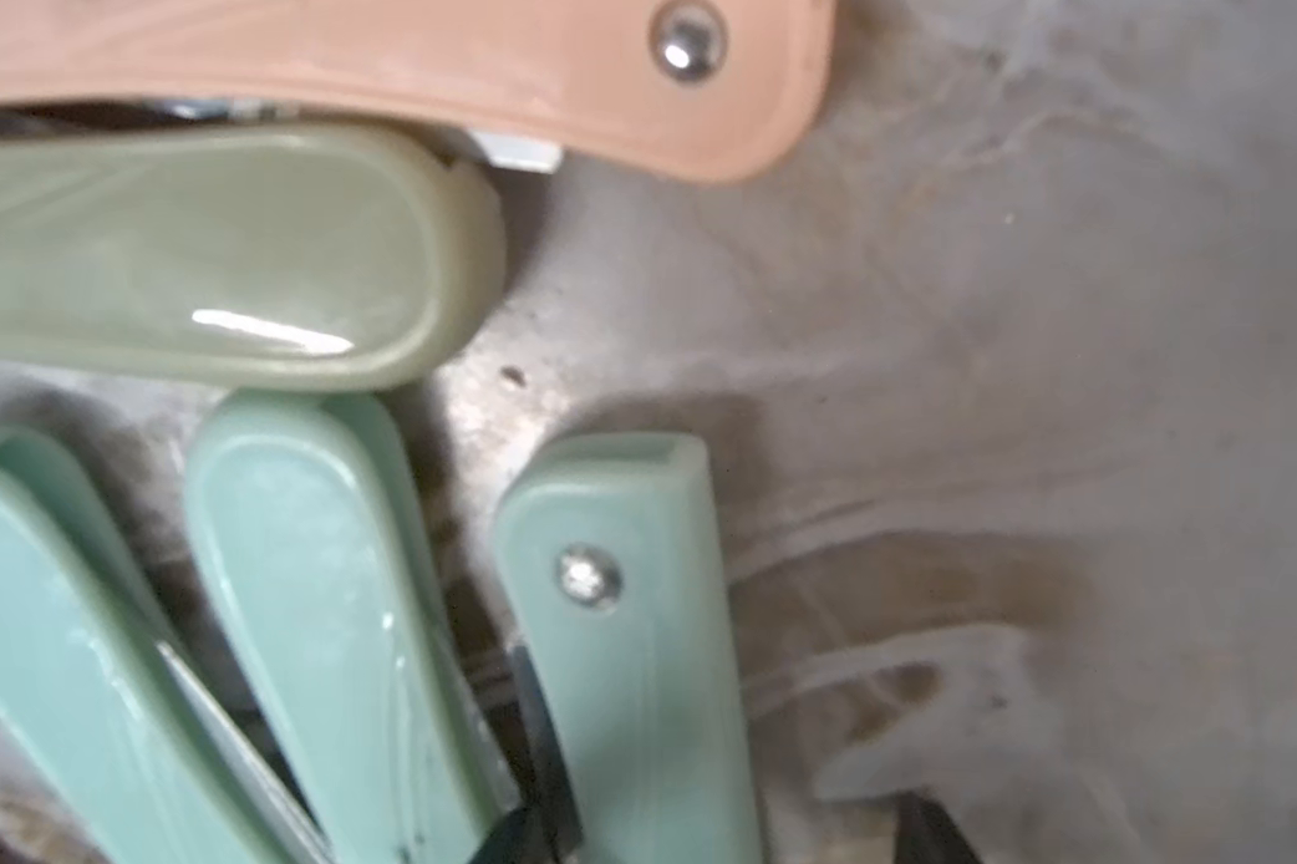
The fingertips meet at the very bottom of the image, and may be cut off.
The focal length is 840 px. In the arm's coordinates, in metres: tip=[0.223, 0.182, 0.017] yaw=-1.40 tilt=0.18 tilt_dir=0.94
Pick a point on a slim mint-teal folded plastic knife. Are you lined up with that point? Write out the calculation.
Slim mint-teal folded plastic knife: at (647, 666)
Spot straight below the gripper: (728, 852)
Gap right in the picture ≈ -0.007 m
Gap up in the picture ≈ 0.027 m
Picture right, in the arm's axes = (cos(yaw), sin(yaw)) = (cos(-1.40), sin(-1.40)) = (0.170, -0.985)
Picture up, in the arm's axes = (-sin(yaw), cos(yaw)) = (0.985, 0.170)
Move = gap right × picture right + gap up × picture up = -0.007 × (0.170, -0.985) + 0.027 × (0.985, 0.170) = (0.025, 0.011) m
Target = tip + move = (0.223, 0.182) + (0.025, 0.011) = (0.248, 0.193) m
Distance to move = √(0.025² + 0.011²) = 0.027 m
Lined up (within 0.02 m)? 0.027 ≥ 0.02, so no
